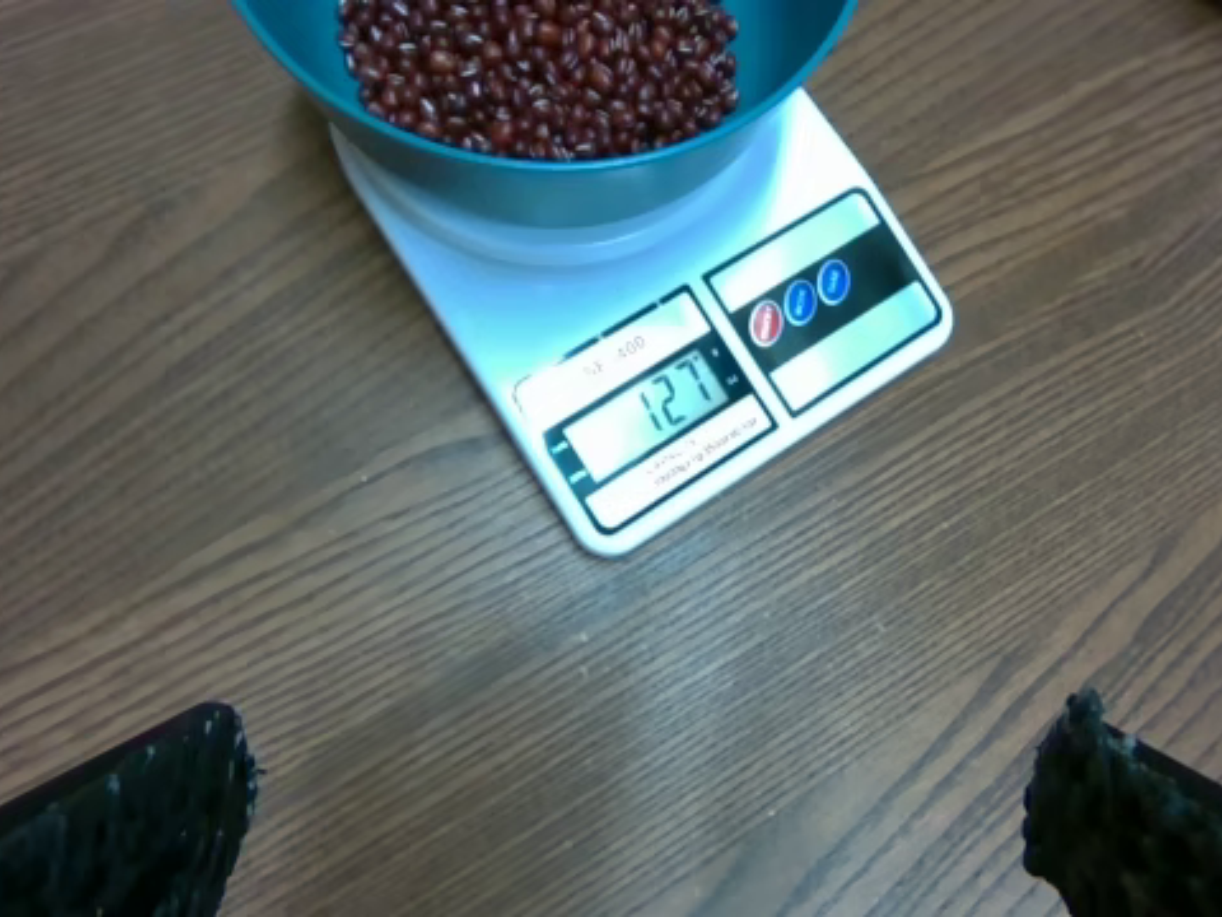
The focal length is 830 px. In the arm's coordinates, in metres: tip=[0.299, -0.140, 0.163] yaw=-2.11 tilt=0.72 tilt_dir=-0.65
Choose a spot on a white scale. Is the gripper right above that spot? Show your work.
White scale: at (673, 334)
Going straight down, the gripper lands at: (602, 704)
Offset right in the picture ≈ 0.020 m
Offset up in the picture ≈ 0.115 m
Picture right, in the arm's axes = (cos(yaw), sin(yaw)) = (cos(-2.11), sin(-2.11)) = (-0.513, -0.858)
Picture up, in the arm's axes = (-sin(yaw), cos(yaw)) = (0.858, -0.513)
Move = offset right * picture right + offset up * picture up = 0.020 * (-0.513, -0.858) + 0.115 * (0.858, -0.513) = (0.088, -0.076) m
New position = tip + move = (0.299, -0.140) + (0.088, -0.076) = (0.387, -0.216) m
Length of the move = sqrt(0.088^2 + (-0.076)^2) = 0.116 m
Lined up (within 0.02 m)? 0.116 >= 0.02, so no
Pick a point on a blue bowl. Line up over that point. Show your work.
Blue bowl: at (528, 192)
Going straight down, the gripper lands at: (602, 704)
Offset right in the picture ≈ -0.024 m
Offset up in the picture ≈ 0.123 m
Picture right, in the arm's axes = (cos(yaw), sin(yaw)) = (cos(-2.11), sin(-2.11)) = (-0.513, -0.858)
Picture up, in the arm's axes = (-sin(yaw), cos(yaw)) = (0.858, -0.513)
Move = offset right * picture right + offset up * picture up = -0.024 * (-0.513, -0.858) + 0.123 * (0.858, -0.513) = (0.118, -0.043) m
New position = tip + move = (0.299, -0.140) + (0.118, -0.043) = (0.417, -0.183) m
Length of the move = sqrt(0.118^2 + (-0.043)^2) = 0.126 m
Already lined up (within 0.02 m)? 0.126 >= 0.02, so no
